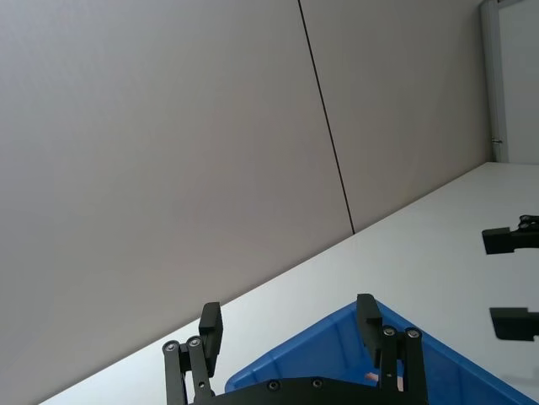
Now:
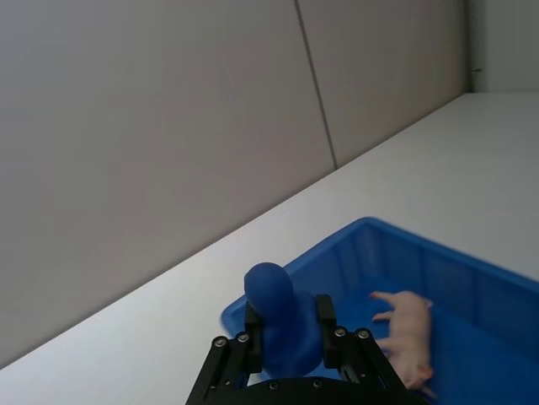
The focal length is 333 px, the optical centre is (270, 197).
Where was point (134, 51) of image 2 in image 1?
[173, 133]
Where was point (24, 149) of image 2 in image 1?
[77, 215]
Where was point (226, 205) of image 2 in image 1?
[246, 266]
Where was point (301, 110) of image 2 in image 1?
[321, 179]
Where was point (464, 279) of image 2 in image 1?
[451, 374]
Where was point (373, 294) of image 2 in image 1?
[368, 375]
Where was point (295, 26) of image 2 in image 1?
[316, 107]
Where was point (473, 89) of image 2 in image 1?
[495, 159]
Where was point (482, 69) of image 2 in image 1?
[502, 141]
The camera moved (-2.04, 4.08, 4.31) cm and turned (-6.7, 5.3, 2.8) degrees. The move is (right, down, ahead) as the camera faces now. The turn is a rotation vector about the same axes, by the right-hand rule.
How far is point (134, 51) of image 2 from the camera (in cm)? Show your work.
Same point in image 1: (173, 133)
Lens distortion: small
Corrected for the turn = (173, 133) rotated by (6.7, -5.3, -2.8) degrees = (131, 95)
Parallax in y = 95 − 51 = 44 px
Pixels from centre = 95 − 197 = -102 px
Depth = (focal length × move down − pixels from centre × move ahead) / parallax = (333 × 4.08 − (-102) × 4.31) / 44 = (1358.64 − (-439.62)) / 44 = 1798.26 / 44 = 40.9 cm
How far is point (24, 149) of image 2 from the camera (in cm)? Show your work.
Same point in image 1: (77, 215)
Lens distortion: small
Corrected for the turn = (77, 215) rotated by (6.7, -5.3, -2.8) degrees = (34, 187)
Parallax in y = 187 − 149 = 38 px
Pixels from centre = 187 − 197 = -10 px
Depth = (focal length × move down − pixels from centre × move ahead) / parallax = (333 × 4.08 − (-10) × 4.31) / 38 = (1358.64 − (-43.1)) / 38 = 1401.74 / 38 = 36.9 cm
